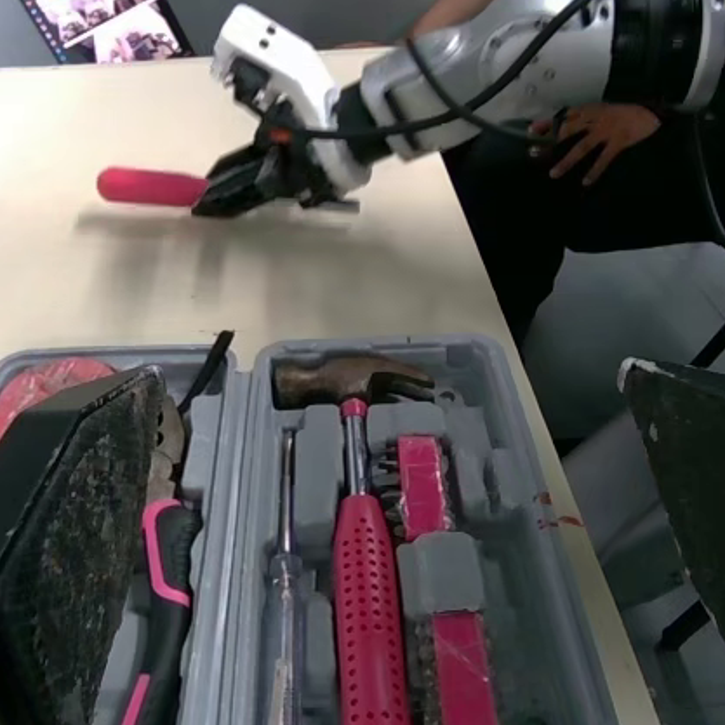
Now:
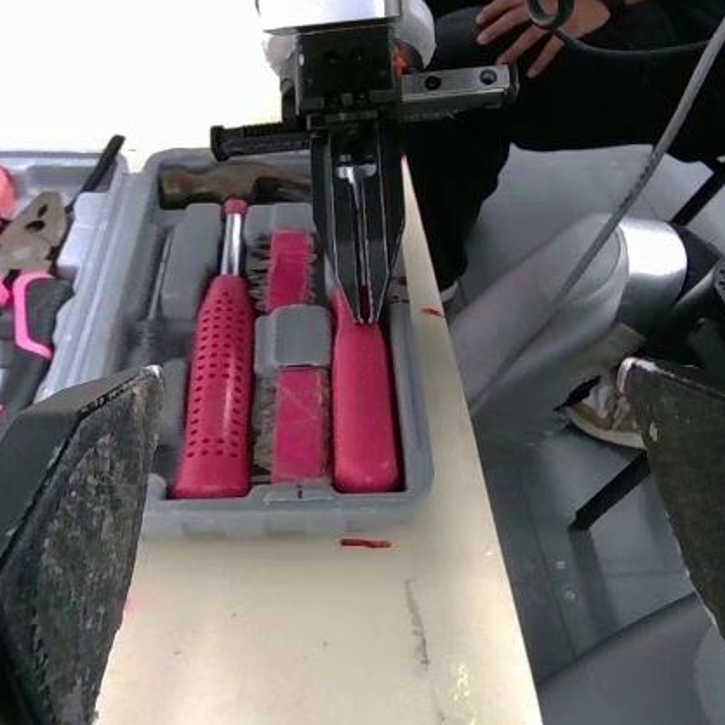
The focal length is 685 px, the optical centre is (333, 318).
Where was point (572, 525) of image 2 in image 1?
[659, 645]
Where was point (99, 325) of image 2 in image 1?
[238, 566]
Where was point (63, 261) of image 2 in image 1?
[187, 482]
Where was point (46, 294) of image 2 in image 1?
[176, 526]
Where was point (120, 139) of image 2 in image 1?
[229, 335]
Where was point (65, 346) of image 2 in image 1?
[206, 595]
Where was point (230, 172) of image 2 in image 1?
[343, 367]
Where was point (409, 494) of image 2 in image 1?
out of view
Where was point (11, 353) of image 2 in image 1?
[146, 598]
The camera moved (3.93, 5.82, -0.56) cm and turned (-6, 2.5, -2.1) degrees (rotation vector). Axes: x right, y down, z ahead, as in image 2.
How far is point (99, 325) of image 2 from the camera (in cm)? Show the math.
Match in image 1: (238, 566)
Lens distortion: small
Without the rotation = (238, 566) rotated by (6, -2.5, 2.1) degrees = (203, 485)
Parallax in y = 485 - 325 = 160 px
Pixels from centre = 485 - 318 = 167 px
Depth = (focal length * move down - pixels from centre * move ahead) / parallax = (685 * 5.82 - 167 * (-0.56)) / 160 = (3986.7 - (-93.52)) / 160 = 4080.22 / 160 = 25.5 cm
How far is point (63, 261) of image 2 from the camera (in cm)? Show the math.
Match in image 1: (187, 482)
Lens distortion: small
Without the rotation = (187, 482) rotated by (6, -2.5, 2.1) degrees = (154, 403)
Parallax in y = 403 - 261 = 142 px
Pixels from centre = 403 - 318 = 85 px
Depth = (focal length * move down - pixels from centre * move ahead) / parallax = (685 * 5.82 - 85 * (-0.56)) / 142 = (3986.7 - (-47.6)) / 142 = 4034.3 / 142 = 28.4 cm
